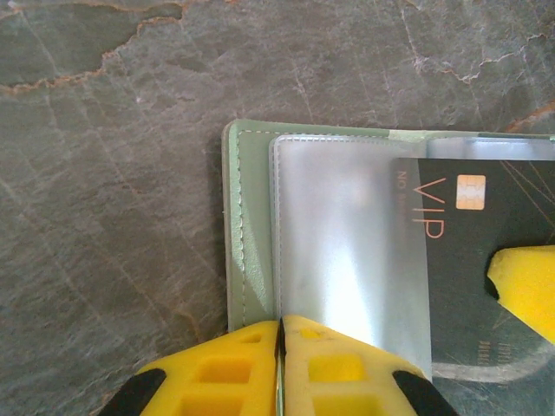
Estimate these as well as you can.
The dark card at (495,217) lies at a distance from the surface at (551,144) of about five centimetres.
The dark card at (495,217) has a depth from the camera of eleven centimetres.
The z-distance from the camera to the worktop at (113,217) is eight centimetres.
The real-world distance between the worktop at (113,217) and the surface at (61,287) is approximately two centimetres.
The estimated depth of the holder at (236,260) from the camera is nine centimetres.
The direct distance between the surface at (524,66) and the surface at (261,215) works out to fourteen centimetres.
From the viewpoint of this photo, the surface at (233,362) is seven centimetres away.
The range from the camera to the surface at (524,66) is fifteen centimetres.
